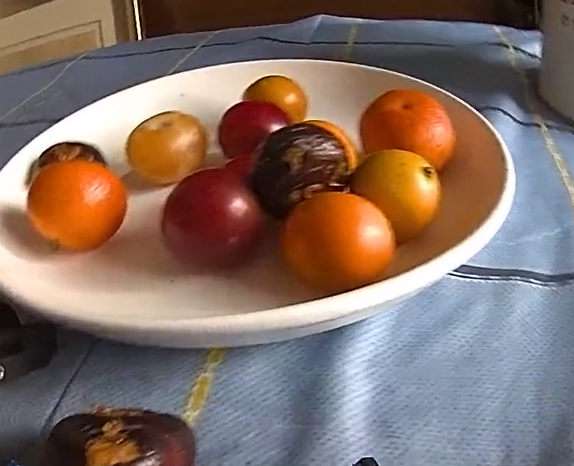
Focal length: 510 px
the depth at the surface at (241, 396)?
Options: 111 mm | 77 mm | 161 mm
-> 161 mm
the depth at the surface at (484, 82)?
Options: 378 mm | 83 mm | 228 mm | 138 mm
-> 378 mm
the depth at the blue checked cloth at (475, 432)?
Options: 288 mm | 145 mm
-> 145 mm
the depth at the surface at (104, 104)?
Options: 311 mm | 177 mm
-> 311 mm
the depth at the surface at (5, 427)?
Options: 104 mm | 339 mm | 229 mm | 154 mm
-> 154 mm
the depth at the surface at (480, 365)?
Options: 297 mm | 166 mm
-> 166 mm
What distance separates the surface at (285, 18) from the camera?
Options: 124 mm | 255 mm | 522 mm | 1069 mm
-> 1069 mm
What's the depth to the surface at (52, 7)?
Options: 1065 mm | 724 mm
-> 1065 mm
